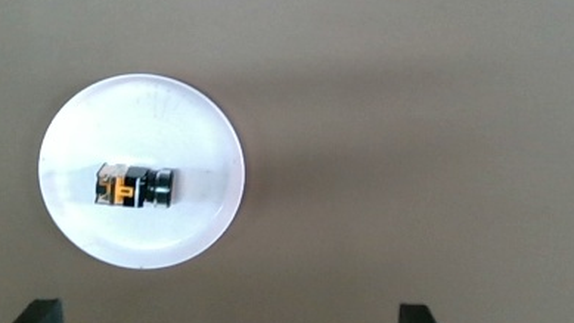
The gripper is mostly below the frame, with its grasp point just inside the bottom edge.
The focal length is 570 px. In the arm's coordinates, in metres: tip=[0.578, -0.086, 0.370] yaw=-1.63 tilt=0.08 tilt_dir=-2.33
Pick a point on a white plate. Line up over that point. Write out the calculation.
White plate: pixel (183, 124)
Going straight down, the gripper lands at: (233, 108)
Error right in the picture ≈ -0.046 m
Error up in the picture ≈ -0.014 m
Picture right, in the arm's axes = (cos(yaw), sin(yaw)) = (cos(-1.63), sin(-1.63)) = (-0.059, -0.998)
Picture up, in the arm's axes = (-sin(yaw), cos(yaw)) = (0.998, -0.059)
Move = error right * picture right + error up * picture up = -0.046 * (-0.059, -0.998) + (-0.014) * (0.998, -0.059) = (-0.011, 0.047) m
New position = tip + move = (0.578, -0.086) + (-0.011, 0.047) = (0.567, -0.039) m
Distance to move = sqrt((-0.011)^2 + 0.047^2) = 0.048 m
Lined up before moving (within 0.02 m)? 0.048 >= 0.02, so no
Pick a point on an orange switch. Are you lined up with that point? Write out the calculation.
Orange switch: pixel (133, 188)
Going straight down, the gripper lands at: (233, 108)
Error right in the picture ≈ -0.089 m
Error up in the picture ≈ -0.063 m
Picture right, in the arm's axes = (cos(yaw), sin(yaw)) = (cos(-1.63), sin(-1.63)) = (-0.059, -0.998)
Picture up, in the arm's axes = (-sin(yaw), cos(yaw)) = (0.998, -0.059)
Move = error right * picture right + error up * picture up = -0.089 * (-0.059, -0.998) + (-0.063) * (0.998, -0.059) = (-0.058, 0.093) m
New position = tip + move = (0.578, -0.086) + (-0.058, 0.093) = (0.520, 0.007) m
Distance to move = sqrt((-0.058)^2 + 0.093^2) = 0.110 m
Lined up (within 0.02 m)? 0.110 >= 0.02, so no
